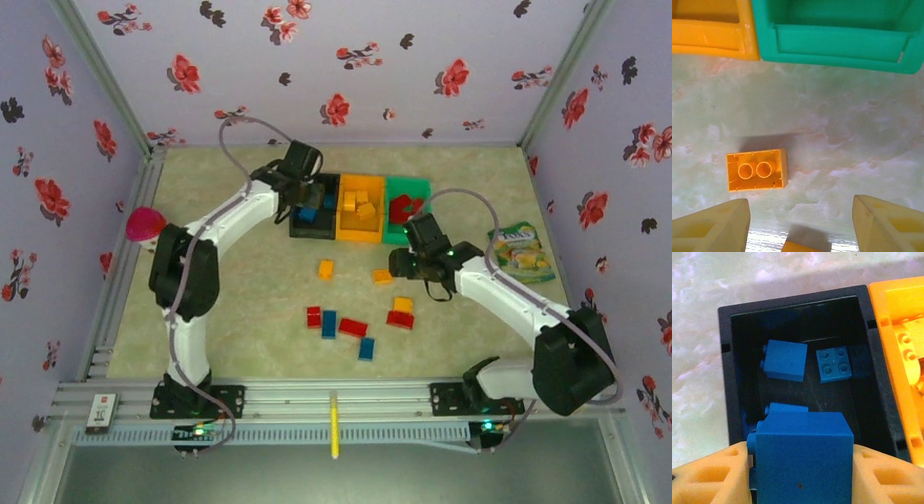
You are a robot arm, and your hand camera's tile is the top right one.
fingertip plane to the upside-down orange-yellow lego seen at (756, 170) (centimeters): 6.8
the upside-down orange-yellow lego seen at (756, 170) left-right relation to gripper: left
